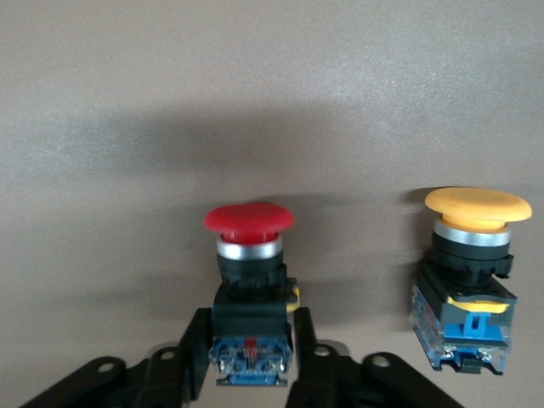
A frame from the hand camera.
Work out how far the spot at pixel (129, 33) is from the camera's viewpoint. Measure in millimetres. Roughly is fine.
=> about 147 mm
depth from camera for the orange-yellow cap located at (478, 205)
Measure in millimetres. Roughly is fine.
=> about 130 mm
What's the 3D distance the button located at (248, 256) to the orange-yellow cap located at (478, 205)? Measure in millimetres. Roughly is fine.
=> about 95 mm
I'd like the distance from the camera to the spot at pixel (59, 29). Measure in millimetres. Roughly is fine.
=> about 149 mm
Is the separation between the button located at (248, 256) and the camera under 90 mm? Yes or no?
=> no
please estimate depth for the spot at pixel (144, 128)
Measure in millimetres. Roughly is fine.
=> about 158 mm
